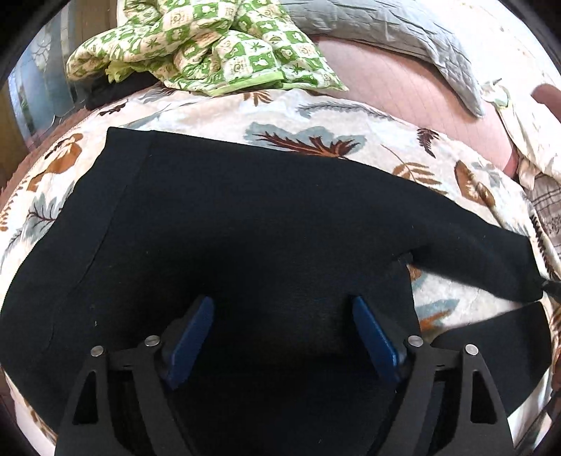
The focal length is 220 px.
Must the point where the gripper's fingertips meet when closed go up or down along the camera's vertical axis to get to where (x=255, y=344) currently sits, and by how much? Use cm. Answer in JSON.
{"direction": "down", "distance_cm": 1.9}

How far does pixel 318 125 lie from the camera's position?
10.57 inches

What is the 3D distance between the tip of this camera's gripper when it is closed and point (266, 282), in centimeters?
2.1

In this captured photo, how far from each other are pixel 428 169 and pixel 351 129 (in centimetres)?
12.9

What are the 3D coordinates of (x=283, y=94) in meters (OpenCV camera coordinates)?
(0.000, -0.240, 0.301)

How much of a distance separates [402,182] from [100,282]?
9.30 inches

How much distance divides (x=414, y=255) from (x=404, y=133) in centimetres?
29.9

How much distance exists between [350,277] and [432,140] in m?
0.39

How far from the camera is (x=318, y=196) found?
0.464ft

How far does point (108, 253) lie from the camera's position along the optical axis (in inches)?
4.25

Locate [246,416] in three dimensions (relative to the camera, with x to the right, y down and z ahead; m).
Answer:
(-0.019, 0.087, 0.079)

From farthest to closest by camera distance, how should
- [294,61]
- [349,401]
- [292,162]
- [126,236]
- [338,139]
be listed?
1. [294,61]
2. [338,139]
3. [292,162]
4. [126,236]
5. [349,401]

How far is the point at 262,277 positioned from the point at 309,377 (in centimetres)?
6.1

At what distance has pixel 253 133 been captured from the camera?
0.758ft

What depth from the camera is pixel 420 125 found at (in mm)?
398

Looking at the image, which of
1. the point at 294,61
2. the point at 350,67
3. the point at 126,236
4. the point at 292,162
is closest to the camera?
the point at 126,236

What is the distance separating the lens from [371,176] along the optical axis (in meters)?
0.16

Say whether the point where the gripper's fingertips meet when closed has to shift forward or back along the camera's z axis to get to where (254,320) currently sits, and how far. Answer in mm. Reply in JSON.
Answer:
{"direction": "back", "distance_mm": 24}

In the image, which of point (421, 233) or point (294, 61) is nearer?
point (421, 233)

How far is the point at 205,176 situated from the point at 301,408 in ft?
0.52

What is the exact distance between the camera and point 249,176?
0.481 feet

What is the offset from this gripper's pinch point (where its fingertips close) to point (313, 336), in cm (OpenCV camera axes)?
(1.6, 1.7, -2.4)

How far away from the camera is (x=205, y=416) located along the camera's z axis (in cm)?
7.4

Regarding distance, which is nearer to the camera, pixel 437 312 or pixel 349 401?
pixel 349 401

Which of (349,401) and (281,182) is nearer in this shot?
(349,401)

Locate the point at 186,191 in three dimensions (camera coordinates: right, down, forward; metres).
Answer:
(-0.066, -0.033, 0.134)

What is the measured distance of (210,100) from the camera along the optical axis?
248mm
